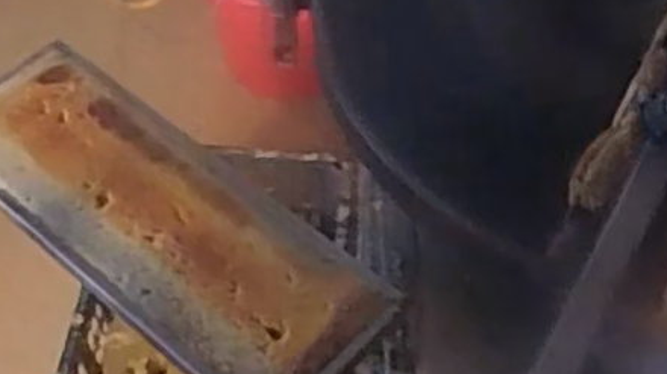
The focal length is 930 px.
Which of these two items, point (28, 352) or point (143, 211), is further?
point (28, 352)

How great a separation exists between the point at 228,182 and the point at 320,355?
0.604 ft

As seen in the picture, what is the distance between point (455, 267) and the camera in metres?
0.81

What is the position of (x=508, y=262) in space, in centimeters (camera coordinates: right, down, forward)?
(14.3, 6.2, 76.5)

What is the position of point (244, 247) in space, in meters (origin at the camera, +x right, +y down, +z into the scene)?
(-0.071, 0.049, 0.747)

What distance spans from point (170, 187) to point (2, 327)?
37.87 inches

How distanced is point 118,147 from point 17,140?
10.3cm

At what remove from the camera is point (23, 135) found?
82.9 cm

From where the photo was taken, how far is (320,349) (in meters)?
0.68

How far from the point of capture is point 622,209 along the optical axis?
2.095ft

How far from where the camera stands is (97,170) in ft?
2.59

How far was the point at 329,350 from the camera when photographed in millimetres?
674

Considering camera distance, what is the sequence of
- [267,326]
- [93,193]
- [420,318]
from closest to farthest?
1. [267,326]
2. [93,193]
3. [420,318]

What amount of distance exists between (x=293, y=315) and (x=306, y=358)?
0.137ft

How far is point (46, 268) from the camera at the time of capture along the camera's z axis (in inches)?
65.57

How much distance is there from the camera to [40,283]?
1.65 m

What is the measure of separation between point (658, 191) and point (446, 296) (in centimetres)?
25.4

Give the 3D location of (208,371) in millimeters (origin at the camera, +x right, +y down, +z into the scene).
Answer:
(-93, 137, 685)

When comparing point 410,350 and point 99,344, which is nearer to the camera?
point 410,350

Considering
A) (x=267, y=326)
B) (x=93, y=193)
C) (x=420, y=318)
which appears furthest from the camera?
(x=420, y=318)

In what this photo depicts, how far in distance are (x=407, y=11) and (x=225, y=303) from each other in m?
0.65

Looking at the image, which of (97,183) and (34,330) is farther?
(34,330)

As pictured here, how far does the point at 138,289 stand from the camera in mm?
724
